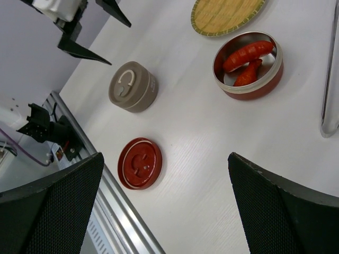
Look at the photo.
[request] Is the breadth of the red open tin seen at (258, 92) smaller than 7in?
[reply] Yes.
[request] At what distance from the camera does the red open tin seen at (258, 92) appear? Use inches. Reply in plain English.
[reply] Depth: 13.7in.
